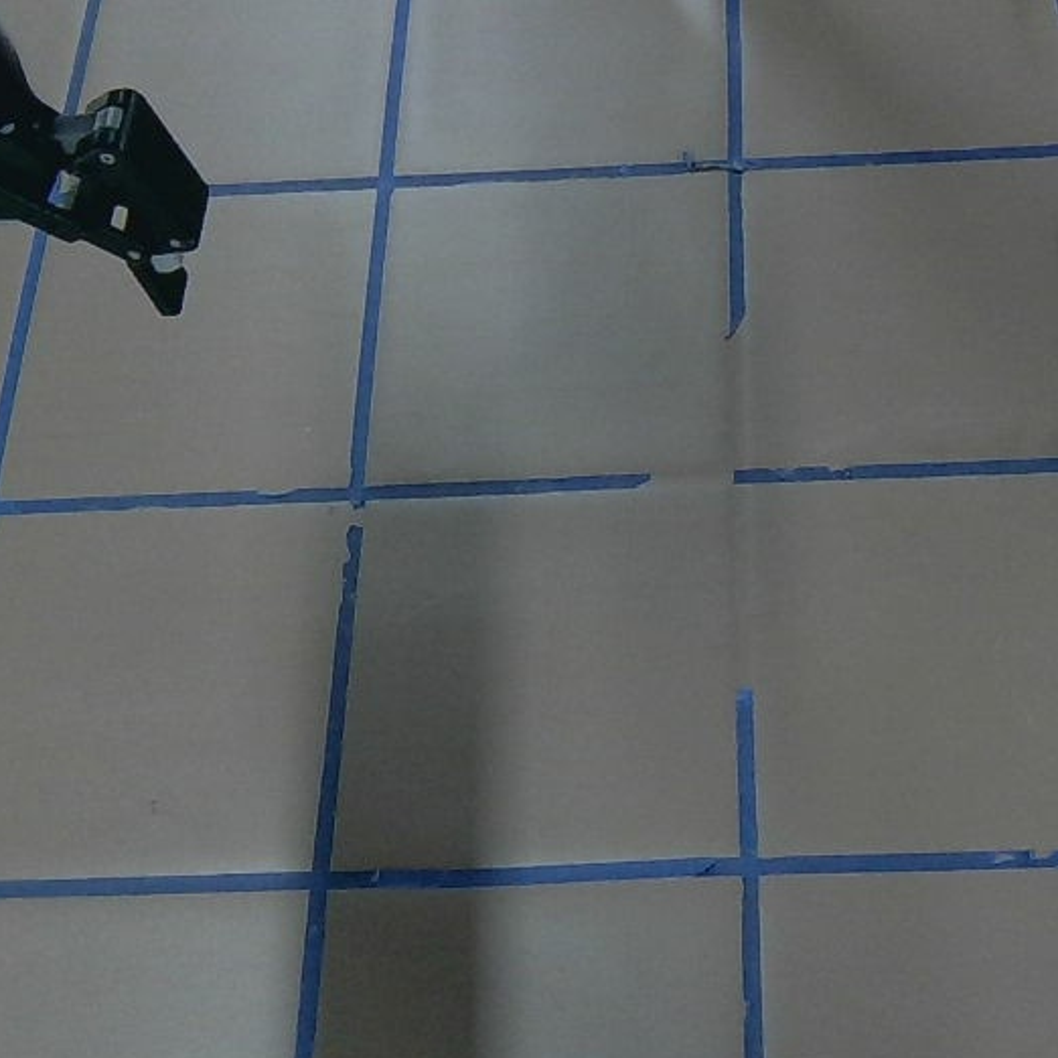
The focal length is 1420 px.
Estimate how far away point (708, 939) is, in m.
0.77
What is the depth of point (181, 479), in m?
0.90
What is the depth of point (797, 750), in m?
0.81
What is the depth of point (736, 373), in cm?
91.3
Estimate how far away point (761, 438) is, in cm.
89.4
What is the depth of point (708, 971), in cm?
76.5
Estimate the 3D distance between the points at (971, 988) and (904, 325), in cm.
41.1
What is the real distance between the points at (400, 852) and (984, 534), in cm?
39.0
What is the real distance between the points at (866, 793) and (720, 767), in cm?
8.4
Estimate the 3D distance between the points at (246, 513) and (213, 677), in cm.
10.8
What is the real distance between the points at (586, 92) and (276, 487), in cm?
35.9
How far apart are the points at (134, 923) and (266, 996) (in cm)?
8.8
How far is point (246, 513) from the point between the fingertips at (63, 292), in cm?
33.6
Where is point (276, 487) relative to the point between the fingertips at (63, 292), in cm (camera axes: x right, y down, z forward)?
-1.4, 7.6, 32.8
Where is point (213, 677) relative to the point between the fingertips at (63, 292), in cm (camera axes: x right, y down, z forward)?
-3.6, 19.1, 27.7
